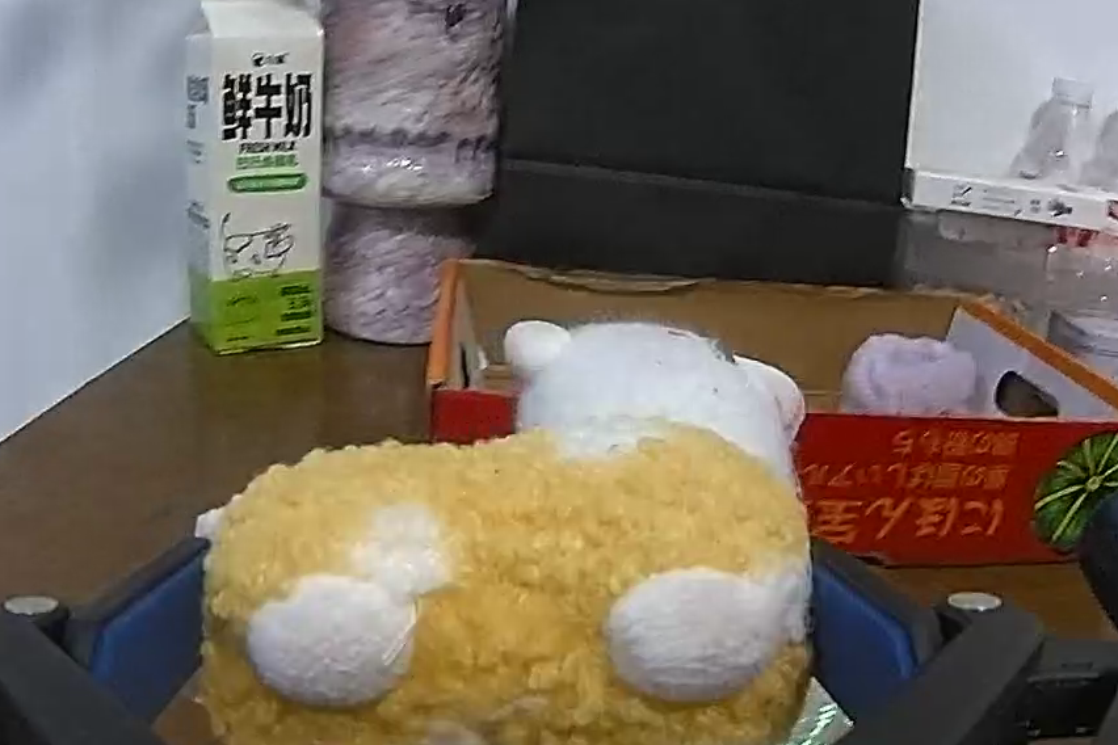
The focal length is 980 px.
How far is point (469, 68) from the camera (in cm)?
59.6
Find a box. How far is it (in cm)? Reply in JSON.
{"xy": [892, 488], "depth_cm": 36.7}
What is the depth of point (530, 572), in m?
0.122
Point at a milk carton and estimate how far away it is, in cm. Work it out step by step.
Pixel: (251, 62)
Edge pixels: (188, 165), (319, 165)
Size in the image = 319 − 188 = 131 px
Real size ≈ 8.2 cm
Distance from the camera = focal length × real size / size in the image = 980 × 8.2 / 131 = 61.3 cm
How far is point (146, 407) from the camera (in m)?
0.505
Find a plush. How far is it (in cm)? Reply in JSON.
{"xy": [579, 600], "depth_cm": 12.0}
